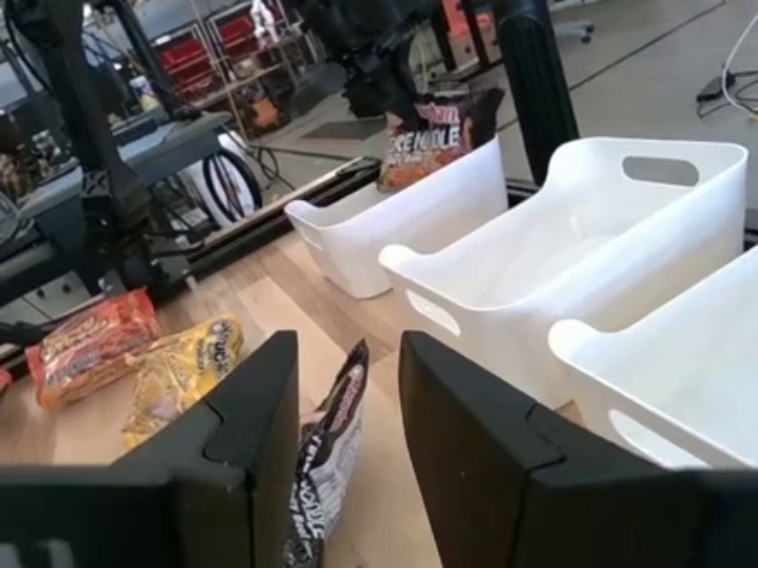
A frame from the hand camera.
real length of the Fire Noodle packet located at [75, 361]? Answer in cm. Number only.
13.8
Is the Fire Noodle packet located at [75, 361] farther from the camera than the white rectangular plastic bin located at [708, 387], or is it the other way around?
Fire Noodle packet
